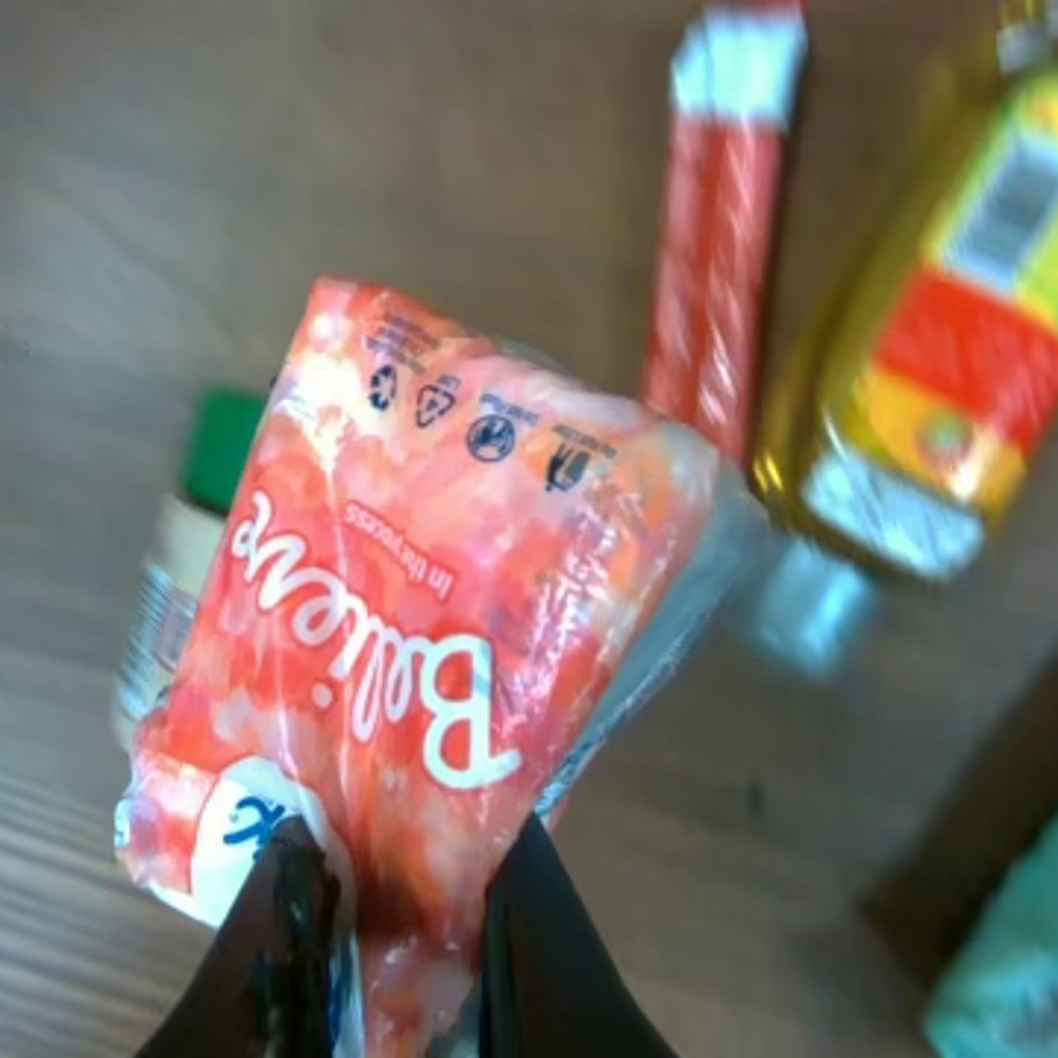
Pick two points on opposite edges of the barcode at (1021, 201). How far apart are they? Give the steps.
True size ≈ 3.3 cm
Edges: (975, 280), (1057, 141)
Size in pixels = √((1057 - 975)² + (280 - 141)²) = 161 px
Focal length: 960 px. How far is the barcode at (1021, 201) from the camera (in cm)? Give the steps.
Distance = focal length × true size / size in pixels = 960 × 3.3 / 161 = 19.7 cm
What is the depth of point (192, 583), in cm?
19.4
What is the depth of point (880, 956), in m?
0.259
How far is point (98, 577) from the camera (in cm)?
26.0
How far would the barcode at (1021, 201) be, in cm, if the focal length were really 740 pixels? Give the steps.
Distance = focal length × true size / size in pixels = 740 × 3.3 / 161 = 15.2 cm
